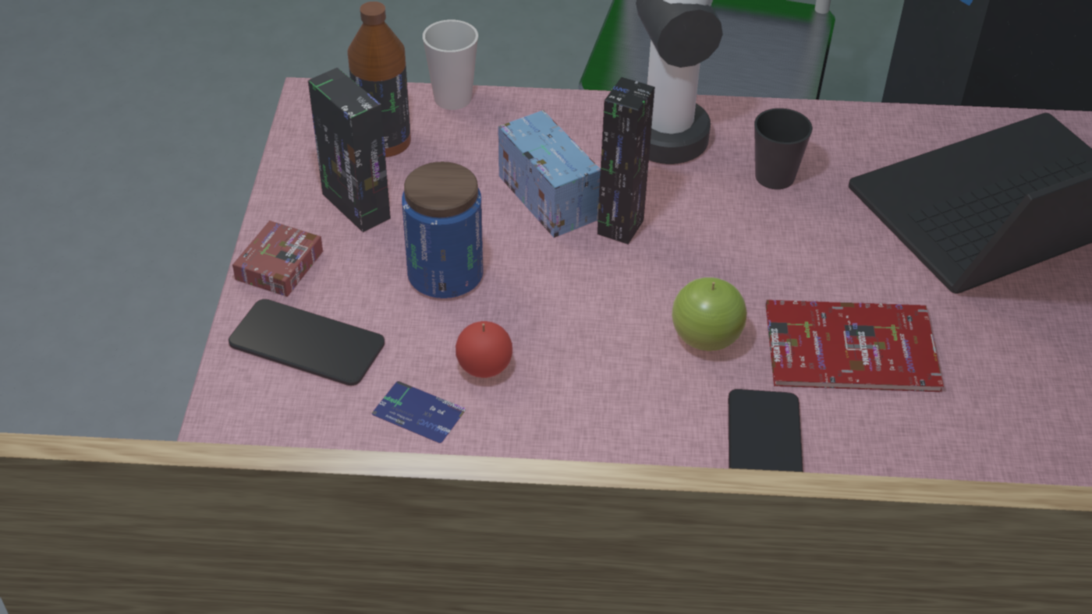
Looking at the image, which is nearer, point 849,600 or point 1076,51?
point 849,600

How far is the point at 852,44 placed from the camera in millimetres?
3549

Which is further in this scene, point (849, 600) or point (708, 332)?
point (708, 332)

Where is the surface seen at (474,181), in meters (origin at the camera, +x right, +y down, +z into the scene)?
(-0.078, -0.138, 1.563)

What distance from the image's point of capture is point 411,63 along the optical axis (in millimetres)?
3469

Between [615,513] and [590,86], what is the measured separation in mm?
1784

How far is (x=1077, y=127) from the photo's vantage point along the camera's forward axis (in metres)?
1.868

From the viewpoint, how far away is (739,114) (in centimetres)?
187.7

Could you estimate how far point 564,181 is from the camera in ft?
5.430

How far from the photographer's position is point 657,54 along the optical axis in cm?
171.8

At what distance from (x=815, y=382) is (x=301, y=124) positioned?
29.63 inches

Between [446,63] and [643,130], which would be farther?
[446,63]

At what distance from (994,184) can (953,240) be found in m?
0.127

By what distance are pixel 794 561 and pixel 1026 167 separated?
3.219ft

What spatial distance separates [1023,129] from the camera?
184.4 cm

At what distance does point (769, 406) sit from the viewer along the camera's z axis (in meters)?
1.513

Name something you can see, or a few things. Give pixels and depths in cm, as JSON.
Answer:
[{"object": "jar", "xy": [443, 229], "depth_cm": 154.8}, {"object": "box", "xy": [350, 149], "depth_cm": 162.2}]

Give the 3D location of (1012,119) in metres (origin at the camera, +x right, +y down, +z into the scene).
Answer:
(0.613, -0.246, 1.878)
